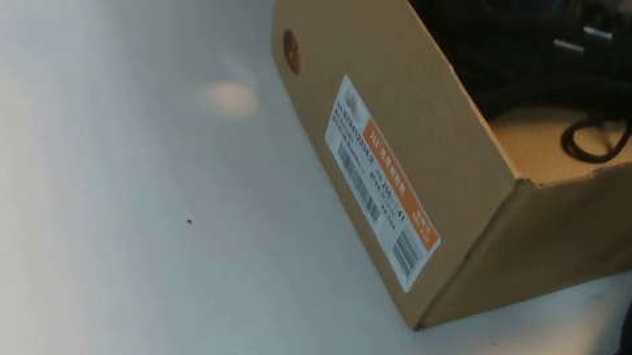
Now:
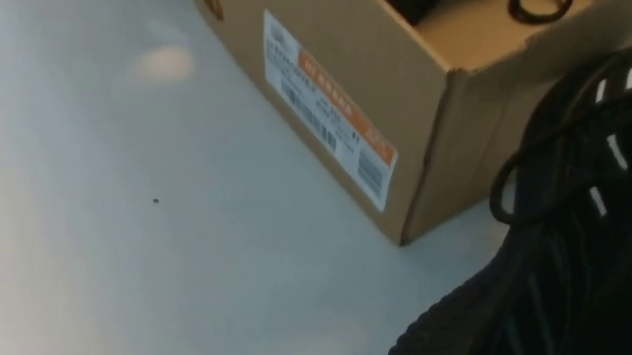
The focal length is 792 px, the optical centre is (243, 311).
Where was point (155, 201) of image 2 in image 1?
[189, 221]
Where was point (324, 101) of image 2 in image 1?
[379, 174]
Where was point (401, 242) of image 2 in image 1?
[416, 327]
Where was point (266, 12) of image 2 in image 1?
[346, 77]
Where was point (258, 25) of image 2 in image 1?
[334, 87]
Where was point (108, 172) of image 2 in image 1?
[151, 184]
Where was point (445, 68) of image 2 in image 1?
[514, 175]
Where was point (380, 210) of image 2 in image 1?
[405, 290]
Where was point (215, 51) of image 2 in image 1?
[280, 100]
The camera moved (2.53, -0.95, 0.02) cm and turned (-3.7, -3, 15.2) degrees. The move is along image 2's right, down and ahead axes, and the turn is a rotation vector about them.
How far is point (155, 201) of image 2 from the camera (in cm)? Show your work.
In image 1: (189, 221)
Lens distortion: small
With the camera's turn undone = (189, 221) rotated by (3.7, 3, -15.2) degrees = (201, 182)
Disparity in x = 201 - 155 = 46 px
Pixels from centre = 201 - 243 = -42 px
Depth = (focal length × move right - pixels from centre × move ahead) / disparity = (792 × 2.53 - (-42) × 0.02) / 46 = (2003.76 - (-0.84)) / 46 = 2004.6 / 46 = 43.6 cm
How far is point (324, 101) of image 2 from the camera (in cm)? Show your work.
In image 1: (379, 174)
Lens distortion: small
With the camera's turn undone = (379, 174) rotated by (3.7, 3, -15.2) degrees = (375, 82)
Disparity in x = 375 - 324 = 51 px
Pixels from centre = 375 - 243 = 132 px
Depth = (focal length × move right - pixels from centre × move ahead) / disparity = (792 × 2.53 - 132 × 0.02) / 51 = (2003.76 - 2.64) / 51 = 2001.12 / 51 = 39.2 cm
